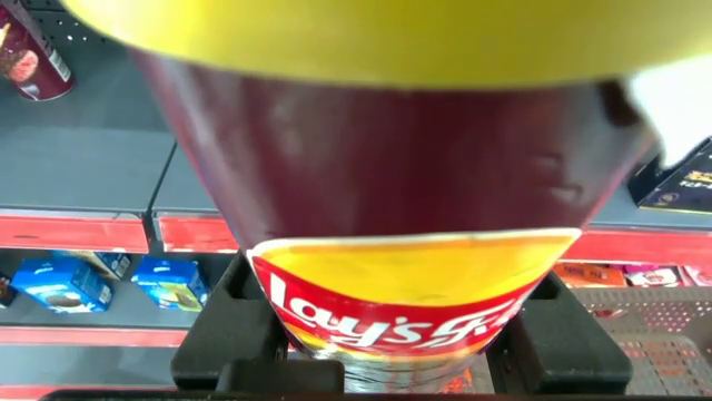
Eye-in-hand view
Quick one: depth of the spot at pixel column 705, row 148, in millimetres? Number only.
324
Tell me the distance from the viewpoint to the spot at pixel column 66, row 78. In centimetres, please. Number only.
45.2
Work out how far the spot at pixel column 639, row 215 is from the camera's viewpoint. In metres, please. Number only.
0.379
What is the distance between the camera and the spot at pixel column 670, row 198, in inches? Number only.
14.6
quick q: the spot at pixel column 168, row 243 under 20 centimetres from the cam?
No
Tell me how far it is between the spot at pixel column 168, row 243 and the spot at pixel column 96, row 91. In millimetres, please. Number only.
264
